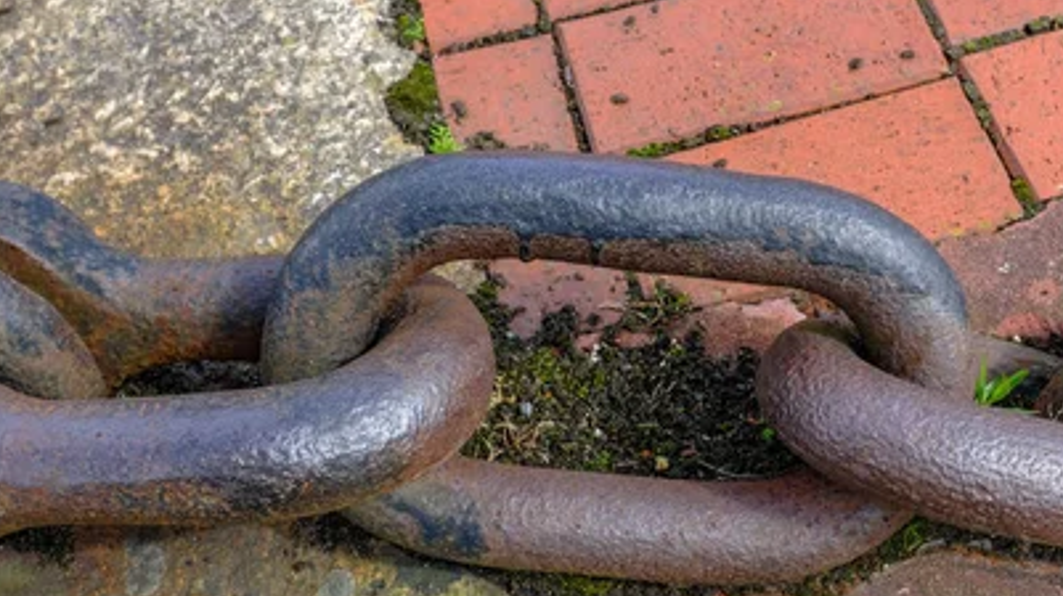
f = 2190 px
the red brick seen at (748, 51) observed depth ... 1.26 m
